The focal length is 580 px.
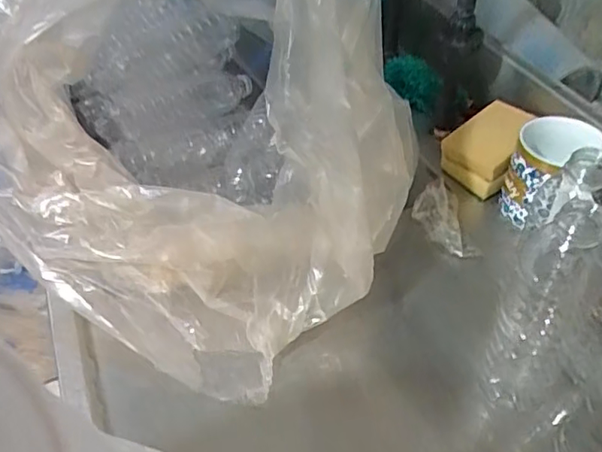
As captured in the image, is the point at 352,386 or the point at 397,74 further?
the point at 397,74

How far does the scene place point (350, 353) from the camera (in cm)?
57.7

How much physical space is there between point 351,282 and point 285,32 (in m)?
0.228

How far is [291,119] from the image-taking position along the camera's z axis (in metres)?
0.462

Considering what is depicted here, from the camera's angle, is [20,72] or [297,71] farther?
[20,72]

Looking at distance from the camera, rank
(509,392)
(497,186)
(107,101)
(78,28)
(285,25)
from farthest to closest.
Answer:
(107,101) → (497,186) → (78,28) → (509,392) → (285,25)

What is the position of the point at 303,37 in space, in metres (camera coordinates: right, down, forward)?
(0.001, -0.144, 0.448)

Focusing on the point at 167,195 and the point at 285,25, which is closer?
the point at 285,25

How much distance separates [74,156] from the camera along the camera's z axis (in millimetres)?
565

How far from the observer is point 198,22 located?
79.9 centimetres

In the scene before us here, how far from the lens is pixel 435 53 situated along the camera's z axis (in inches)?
27.48

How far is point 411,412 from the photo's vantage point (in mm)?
515

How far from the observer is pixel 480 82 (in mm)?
766

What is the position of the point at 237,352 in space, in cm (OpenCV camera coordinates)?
(-6.2, 12.2, 55.5)

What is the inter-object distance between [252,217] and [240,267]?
0.166ft

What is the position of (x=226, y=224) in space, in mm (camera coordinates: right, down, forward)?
(-72, -1, 558)

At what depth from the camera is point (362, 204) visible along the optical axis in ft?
1.721

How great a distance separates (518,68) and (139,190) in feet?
1.652

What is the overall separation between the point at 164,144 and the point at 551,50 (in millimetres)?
513

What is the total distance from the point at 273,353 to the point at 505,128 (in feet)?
1.226

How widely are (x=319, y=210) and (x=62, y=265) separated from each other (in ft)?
0.852

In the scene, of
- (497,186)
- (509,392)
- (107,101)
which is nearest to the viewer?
(509,392)

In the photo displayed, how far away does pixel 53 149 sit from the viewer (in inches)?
22.47
